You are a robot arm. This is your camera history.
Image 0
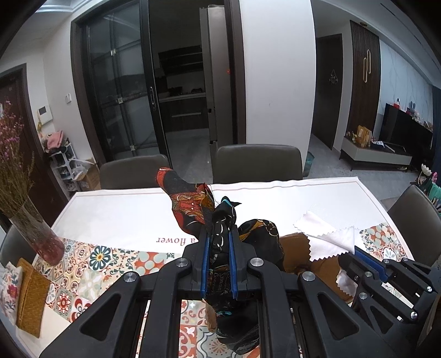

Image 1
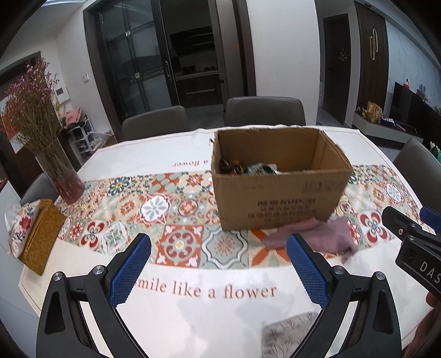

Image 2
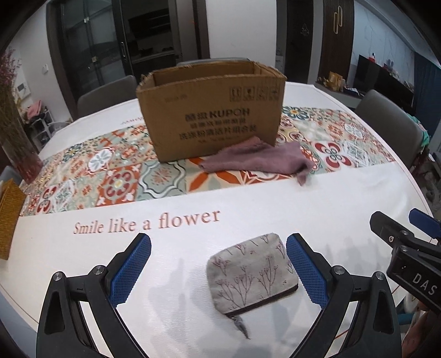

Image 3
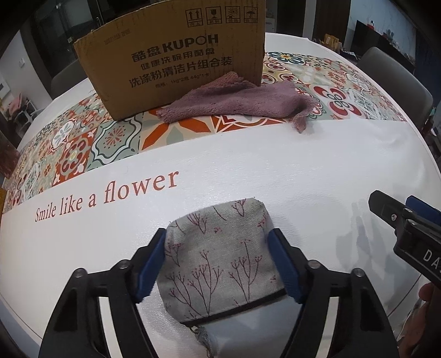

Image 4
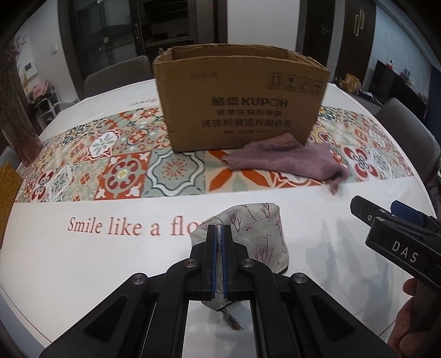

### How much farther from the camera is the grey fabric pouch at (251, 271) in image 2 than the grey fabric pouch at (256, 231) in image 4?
3.9 cm.

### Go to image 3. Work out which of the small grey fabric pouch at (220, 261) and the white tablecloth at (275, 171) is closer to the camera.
The small grey fabric pouch.

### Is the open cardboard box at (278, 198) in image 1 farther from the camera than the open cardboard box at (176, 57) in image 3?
Yes.

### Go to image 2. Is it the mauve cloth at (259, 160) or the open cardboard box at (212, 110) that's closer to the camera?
The open cardboard box.

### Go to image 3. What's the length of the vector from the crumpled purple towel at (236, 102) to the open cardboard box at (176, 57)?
Roughly 9.6 cm.

